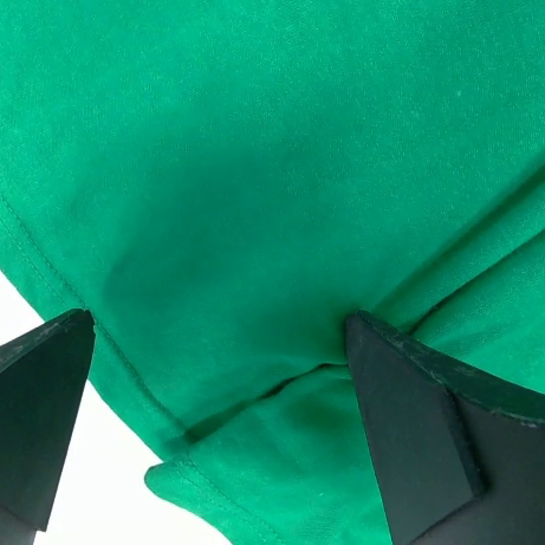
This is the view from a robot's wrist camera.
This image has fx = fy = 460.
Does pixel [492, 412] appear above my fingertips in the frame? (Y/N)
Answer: N.
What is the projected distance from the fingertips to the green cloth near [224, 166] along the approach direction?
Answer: Roughly 27 millimetres ahead of the tips.
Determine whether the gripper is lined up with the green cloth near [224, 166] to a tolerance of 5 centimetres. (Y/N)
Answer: Y.
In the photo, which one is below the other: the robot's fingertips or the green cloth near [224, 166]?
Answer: The robot's fingertips appear below the green cloth near [224, 166] in the photo.
